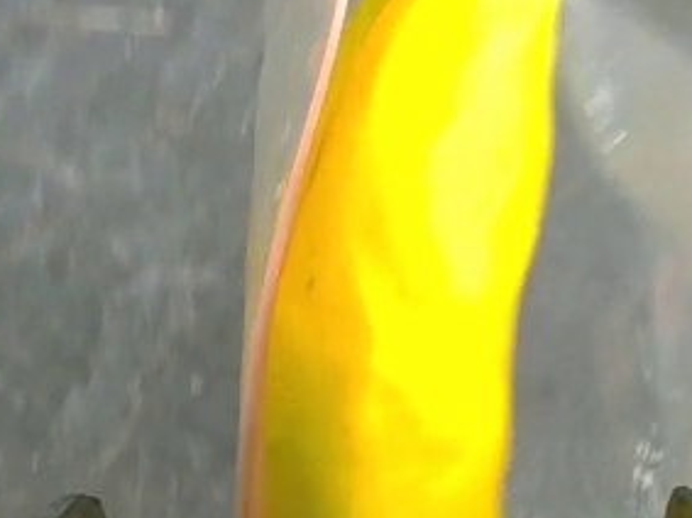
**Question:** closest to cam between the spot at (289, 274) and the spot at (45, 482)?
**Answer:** the spot at (289, 274)

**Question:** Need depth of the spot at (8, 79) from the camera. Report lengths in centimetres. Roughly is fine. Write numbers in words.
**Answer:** forty-nine centimetres

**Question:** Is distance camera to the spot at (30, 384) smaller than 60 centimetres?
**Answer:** yes

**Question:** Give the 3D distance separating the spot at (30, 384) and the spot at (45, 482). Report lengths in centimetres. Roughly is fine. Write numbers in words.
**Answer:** four centimetres

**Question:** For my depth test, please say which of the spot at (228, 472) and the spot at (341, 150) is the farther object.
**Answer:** the spot at (228, 472)

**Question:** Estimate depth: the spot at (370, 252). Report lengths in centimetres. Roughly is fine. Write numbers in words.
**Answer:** twelve centimetres

